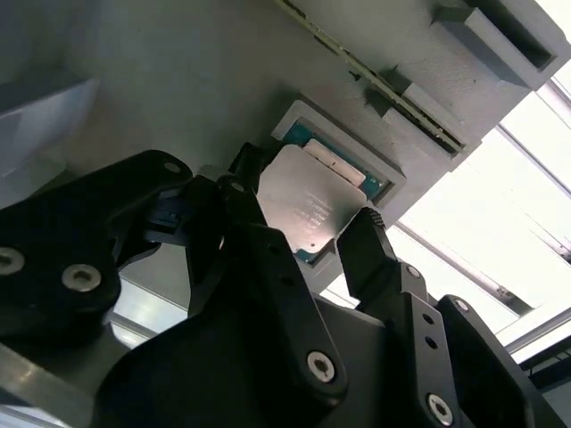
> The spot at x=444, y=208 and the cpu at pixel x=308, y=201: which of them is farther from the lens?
the spot at x=444, y=208
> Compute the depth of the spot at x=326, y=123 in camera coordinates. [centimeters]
13.4 cm
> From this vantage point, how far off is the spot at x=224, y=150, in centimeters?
15.2 cm
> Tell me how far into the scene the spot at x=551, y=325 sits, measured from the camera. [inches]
8.3 in
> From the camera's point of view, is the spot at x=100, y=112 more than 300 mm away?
no
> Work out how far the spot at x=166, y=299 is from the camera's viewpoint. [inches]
8.2 in
